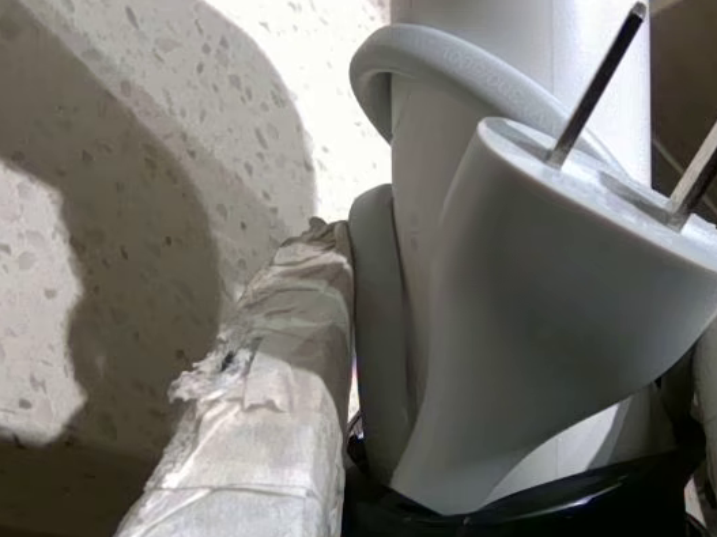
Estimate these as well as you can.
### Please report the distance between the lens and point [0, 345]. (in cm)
15.9 centimeters

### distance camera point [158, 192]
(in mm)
202 millimeters

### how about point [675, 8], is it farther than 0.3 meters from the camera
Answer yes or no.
yes

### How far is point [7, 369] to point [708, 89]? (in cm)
45.6 centimeters

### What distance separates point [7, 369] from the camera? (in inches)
6.2 inches

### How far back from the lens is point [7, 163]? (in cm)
17.1 centimeters

